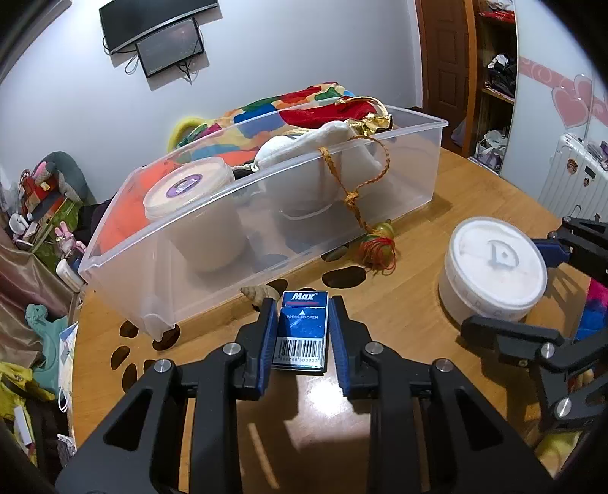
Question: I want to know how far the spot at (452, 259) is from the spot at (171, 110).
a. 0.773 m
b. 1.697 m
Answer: b.

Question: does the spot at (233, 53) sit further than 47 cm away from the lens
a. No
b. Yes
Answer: b.

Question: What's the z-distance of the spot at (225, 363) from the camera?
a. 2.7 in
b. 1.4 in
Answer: a.

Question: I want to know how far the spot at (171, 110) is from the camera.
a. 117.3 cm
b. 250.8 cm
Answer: a.

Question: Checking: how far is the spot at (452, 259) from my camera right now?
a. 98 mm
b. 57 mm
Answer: a.

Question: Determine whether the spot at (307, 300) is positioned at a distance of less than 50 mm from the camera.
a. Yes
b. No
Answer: b.

